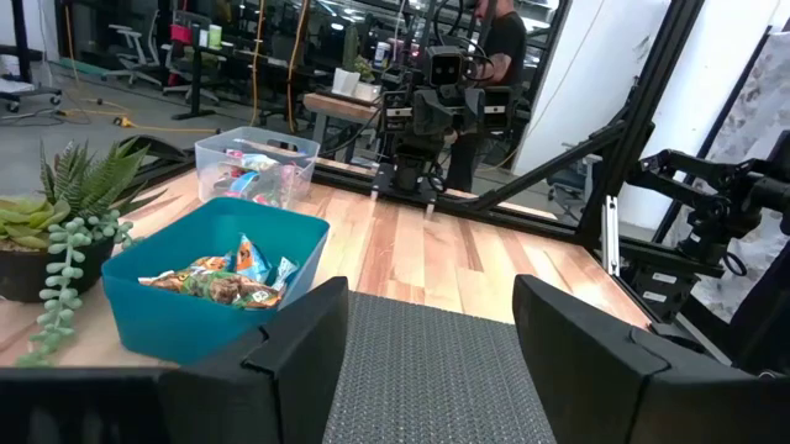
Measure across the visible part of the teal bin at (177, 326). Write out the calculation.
Real size ≈ 20.4 cm
Opposite edges: (119, 330), (313, 217)
Size in pixels = √((313 - 119)² + (330 - 217)²) = 225 px
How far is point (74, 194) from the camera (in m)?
0.32
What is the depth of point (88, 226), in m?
0.32
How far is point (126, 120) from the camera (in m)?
3.60
